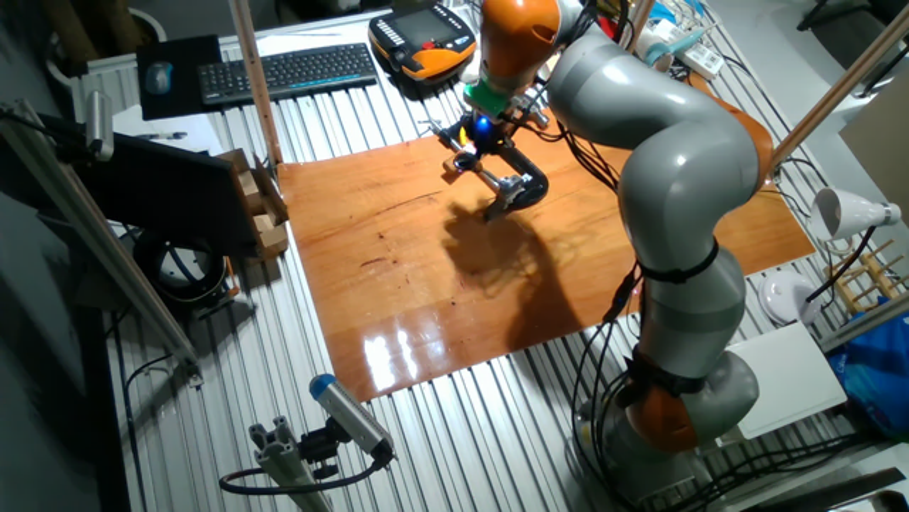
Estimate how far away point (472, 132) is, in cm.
133.9
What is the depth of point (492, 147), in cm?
133.4
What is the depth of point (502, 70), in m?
1.073
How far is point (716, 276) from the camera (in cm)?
84.6
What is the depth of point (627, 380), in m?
0.989
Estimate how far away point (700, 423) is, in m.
0.941
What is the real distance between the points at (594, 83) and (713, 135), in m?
0.180
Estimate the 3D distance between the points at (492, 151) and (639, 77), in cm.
48.1
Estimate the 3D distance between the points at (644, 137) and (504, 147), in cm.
43.1
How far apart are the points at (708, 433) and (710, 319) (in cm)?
19.0
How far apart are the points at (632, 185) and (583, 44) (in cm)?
24.6
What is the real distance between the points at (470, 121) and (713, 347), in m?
0.664
